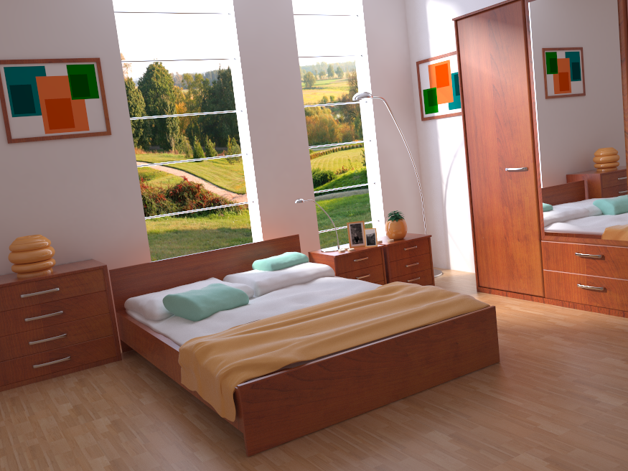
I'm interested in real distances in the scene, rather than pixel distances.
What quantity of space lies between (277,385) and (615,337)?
1.96 meters

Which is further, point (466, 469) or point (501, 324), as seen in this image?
point (501, 324)

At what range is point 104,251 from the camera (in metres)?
4.39

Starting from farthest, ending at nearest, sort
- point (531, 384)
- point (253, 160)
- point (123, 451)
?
1. point (253, 160)
2. point (531, 384)
3. point (123, 451)

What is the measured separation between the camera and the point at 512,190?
14.1ft

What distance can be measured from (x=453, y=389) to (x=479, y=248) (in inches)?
74.0

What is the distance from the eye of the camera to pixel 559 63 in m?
3.82

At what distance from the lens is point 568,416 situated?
2564mm

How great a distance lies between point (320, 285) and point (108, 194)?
1585 mm

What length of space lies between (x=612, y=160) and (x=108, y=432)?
305cm

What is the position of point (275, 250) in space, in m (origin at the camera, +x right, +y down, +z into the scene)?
(-0.28, 0.12, 4.78)

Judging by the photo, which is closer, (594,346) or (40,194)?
(594,346)

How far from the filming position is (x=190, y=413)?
3.07 metres

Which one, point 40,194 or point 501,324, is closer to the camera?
point 501,324

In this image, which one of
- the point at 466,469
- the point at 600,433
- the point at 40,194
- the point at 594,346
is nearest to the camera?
the point at 466,469

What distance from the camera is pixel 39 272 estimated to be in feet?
12.8

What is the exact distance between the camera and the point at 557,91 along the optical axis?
3859 mm

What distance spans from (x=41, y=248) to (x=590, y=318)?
10.9 ft

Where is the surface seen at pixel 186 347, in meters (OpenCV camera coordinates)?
(-0.61, 0.53, 3.04)

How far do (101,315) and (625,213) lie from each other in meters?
3.19

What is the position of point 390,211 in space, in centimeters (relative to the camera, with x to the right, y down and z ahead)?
(67, -21, 562)

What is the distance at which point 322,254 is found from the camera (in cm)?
464

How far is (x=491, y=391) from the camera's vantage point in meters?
2.90
